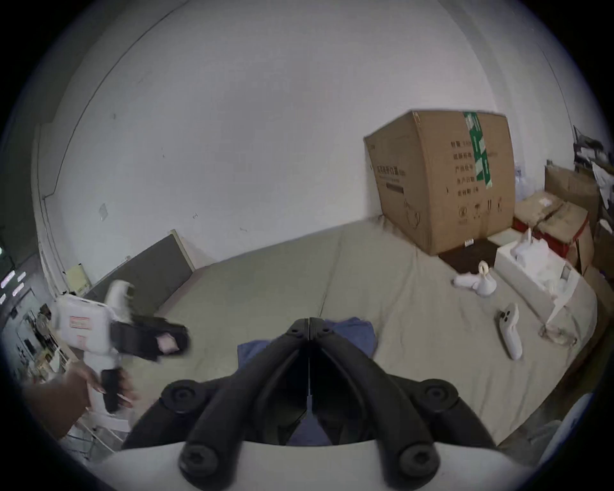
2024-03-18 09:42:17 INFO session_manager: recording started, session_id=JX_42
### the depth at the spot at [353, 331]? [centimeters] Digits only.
38.6

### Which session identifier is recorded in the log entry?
The recorded session identifier is JX_42.

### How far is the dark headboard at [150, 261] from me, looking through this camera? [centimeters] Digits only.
90.3

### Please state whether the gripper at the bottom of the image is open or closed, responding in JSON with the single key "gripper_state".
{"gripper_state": "closed"}

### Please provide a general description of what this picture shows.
The picture shows a wide-angle view past a black gripper of a bed-like surface with a beige cover, on which lie a crumpled blue cloth, a large cardboard box and several white devices, while a hand holds another white device at the left.

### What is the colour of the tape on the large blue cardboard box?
Green; the box is brown.

